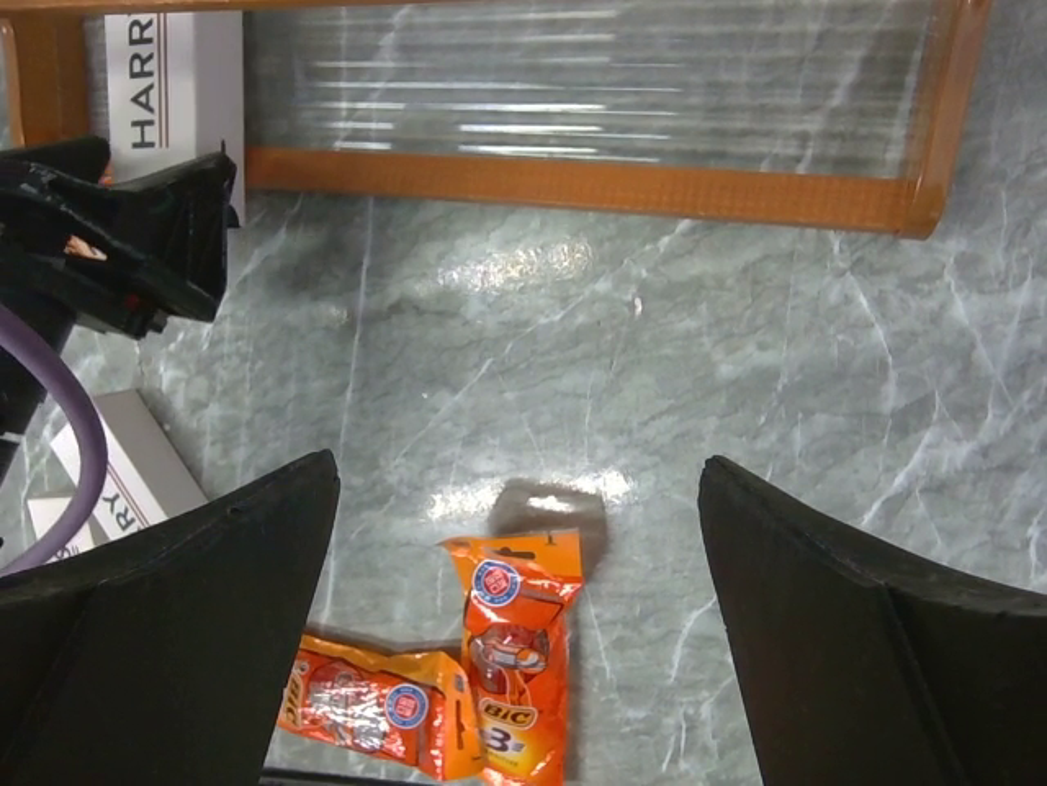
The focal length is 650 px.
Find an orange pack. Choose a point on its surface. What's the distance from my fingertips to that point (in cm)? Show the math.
Where the fingertips would meet: at (512, 469), depth ≈ 14.9 cm
Orange pack: at (395, 708), depth ≈ 37.3 cm
Ahead = object depth − fingertip depth = 37.3 − 14.9 = 22.4 cm
Right of the fingertips ≈ -7.7 cm
Down from the fingertips ≈ 16.7 cm
Straight-line distance = √(ahead² + right² + down²) = √(22.4² + (-7.7)² + 16.7²) = 29.0 cm
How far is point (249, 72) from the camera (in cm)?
36.2
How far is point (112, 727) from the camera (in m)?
0.073
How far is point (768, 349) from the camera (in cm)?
29.8
